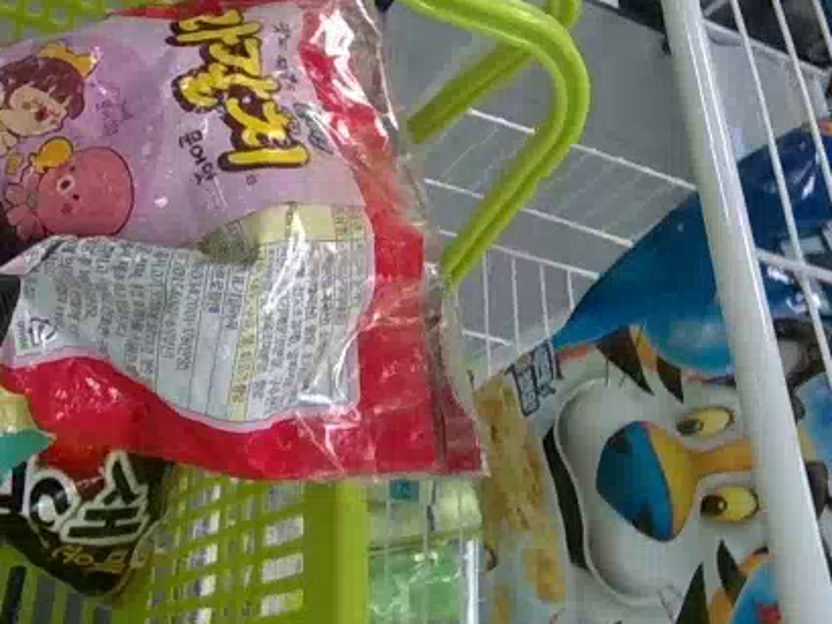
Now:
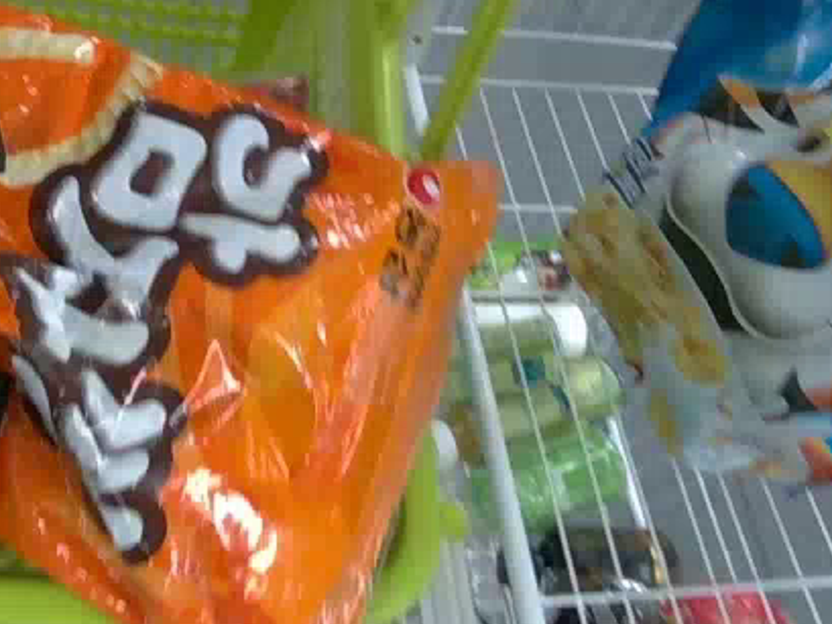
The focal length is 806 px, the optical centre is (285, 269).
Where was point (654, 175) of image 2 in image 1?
[550, 393]
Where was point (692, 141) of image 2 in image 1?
[591, 376]
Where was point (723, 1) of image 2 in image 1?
[659, 246]
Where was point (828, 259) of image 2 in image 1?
[673, 536]
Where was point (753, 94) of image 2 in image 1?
[653, 357]
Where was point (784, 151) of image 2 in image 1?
[664, 422]
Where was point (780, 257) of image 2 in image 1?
[634, 517]
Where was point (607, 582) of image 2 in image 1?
out of view
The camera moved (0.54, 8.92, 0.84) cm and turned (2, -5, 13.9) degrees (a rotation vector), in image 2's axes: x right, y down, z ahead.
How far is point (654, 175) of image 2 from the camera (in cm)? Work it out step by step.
In image 1: (550, 393)
Lens distortion: small
Without the rotation = (550, 393) rotated by (-2, 5, -13.9) degrees = (658, 348)
Parallax in y = 348 − 175 = 173 px
Pixels from centre = 348 − 269 = 79 px
Depth = (focal length × move down − pixels from centre × move ahead) / parallax = (806 × 8.92 − 79 × 0.84) / 173 = (7189.52 − 66.36) / 173 = 7123.16 / 173 = 41.2 cm
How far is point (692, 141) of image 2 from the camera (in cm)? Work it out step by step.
In image 1: (591, 376)
Lens distortion: small
Without the rotation = (591, 376) rotated by (-2, 5, -13.9) degrees = (696, 320)
Parallax in y = 320 − 141 = 179 px
Pixels from centre = 320 − 269 = 51 px
Depth = (focal length × move down − pixels from centre × move ahead) / parallax = (806 × 8.92 − 51 × 0.84) / 179 = (7189.52 − 42.84) / 179 = 7146.68 / 179 = 39.9 cm
